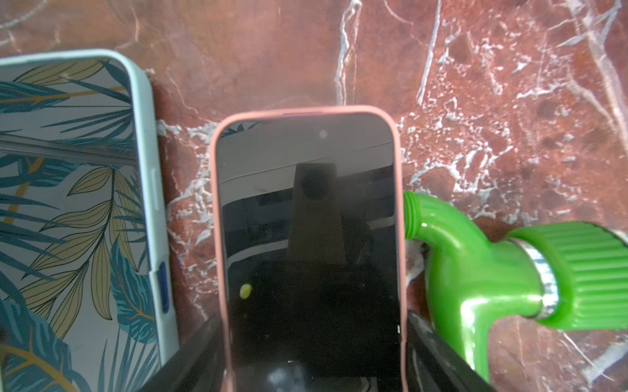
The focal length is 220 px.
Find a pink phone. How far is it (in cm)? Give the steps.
Pixel: (271, 203)
Endpoints: (216, 255), (403, 247)
Span in the image = sqrt((403 - 216)**2 + (255 - 247)**2) = 187 px
Actual span ~ 7.4 cm
Distance from the camera = focal length * actual span / span in the image = 220 * 7.4 / 187 = 8.7 cm
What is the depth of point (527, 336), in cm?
11.1
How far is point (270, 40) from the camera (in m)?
0.106
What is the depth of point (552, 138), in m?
0.111
